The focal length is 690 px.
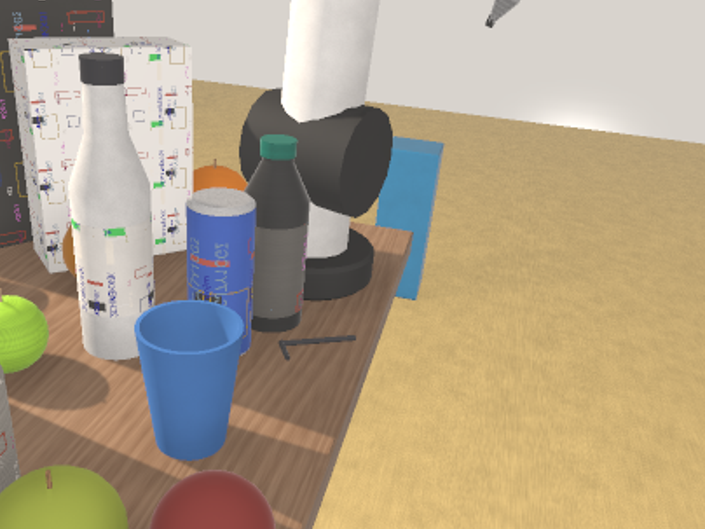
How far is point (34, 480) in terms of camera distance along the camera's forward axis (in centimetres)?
33.0

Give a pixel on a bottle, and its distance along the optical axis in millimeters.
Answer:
(110, 215), 495 millimeters

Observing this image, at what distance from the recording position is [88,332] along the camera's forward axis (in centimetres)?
54.1

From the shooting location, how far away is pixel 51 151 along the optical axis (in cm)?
62.4

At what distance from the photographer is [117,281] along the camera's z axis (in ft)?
1.698

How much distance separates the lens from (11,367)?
49.6 centimetres

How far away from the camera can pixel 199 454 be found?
44.9cm

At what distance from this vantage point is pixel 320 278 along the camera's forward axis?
25.96 inches

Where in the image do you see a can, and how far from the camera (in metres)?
[222, 252], 0.515 metres

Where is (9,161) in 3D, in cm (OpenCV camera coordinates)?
(-34.9, -10.3, 68.5)

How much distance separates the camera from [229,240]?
0.513 metres
